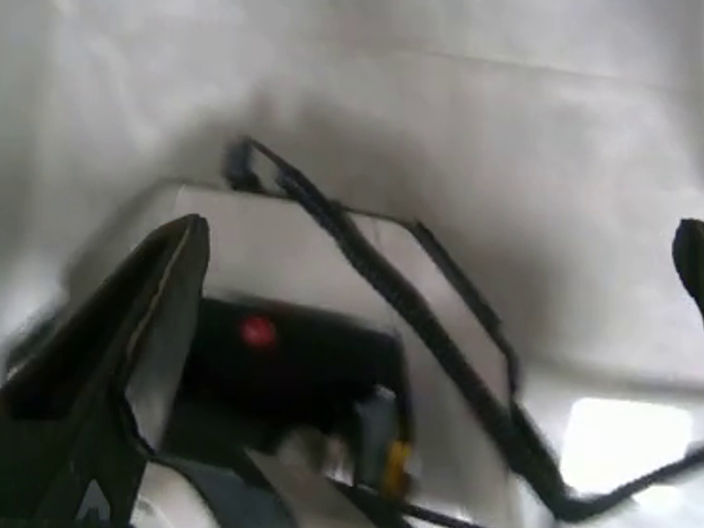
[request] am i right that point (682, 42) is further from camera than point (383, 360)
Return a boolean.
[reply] true
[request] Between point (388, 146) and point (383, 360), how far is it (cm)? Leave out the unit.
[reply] 32.6
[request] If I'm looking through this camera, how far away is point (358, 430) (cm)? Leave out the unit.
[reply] 52.8
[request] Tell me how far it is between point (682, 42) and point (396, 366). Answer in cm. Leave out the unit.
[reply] 50.0
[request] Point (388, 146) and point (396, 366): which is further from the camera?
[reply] point (388, 146)
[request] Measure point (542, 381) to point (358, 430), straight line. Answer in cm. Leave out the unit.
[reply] 29.9
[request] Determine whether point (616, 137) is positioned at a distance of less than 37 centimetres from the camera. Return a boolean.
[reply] false
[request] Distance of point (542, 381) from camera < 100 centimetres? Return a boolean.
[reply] true
